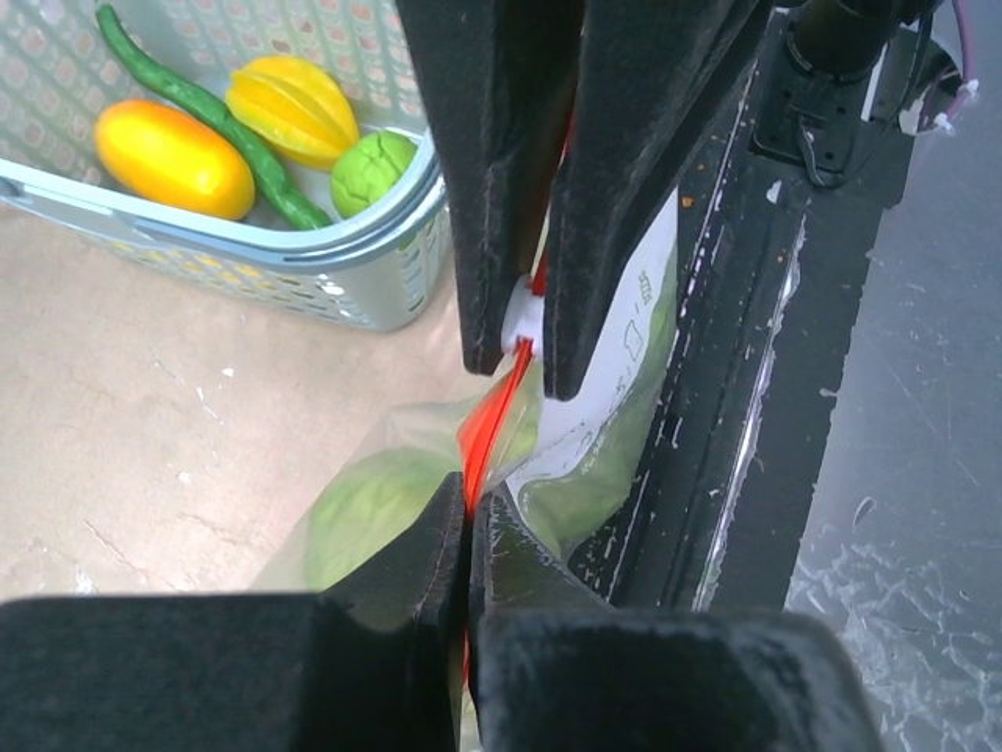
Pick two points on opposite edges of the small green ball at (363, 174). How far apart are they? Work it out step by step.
Actual span ≈ 5.9 cm
Opposite edges: (334, 204), (403, 135)
Apparent span = √((403 − 334)² + (204 − 135)²) = 98 px
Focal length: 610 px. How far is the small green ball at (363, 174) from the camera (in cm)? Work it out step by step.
Depth = focal length × actual span ÷ apparent span = 610 × 5.9 ÷ 98 = 36.7 cm
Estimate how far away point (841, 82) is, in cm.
44.1
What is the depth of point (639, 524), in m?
0.38
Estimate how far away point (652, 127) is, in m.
0.07
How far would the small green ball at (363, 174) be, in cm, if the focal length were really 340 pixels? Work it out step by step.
Depth = focal length × actual span ÷ apparent span = 340 × 5.9 ÷ 98 = 20.5 cm
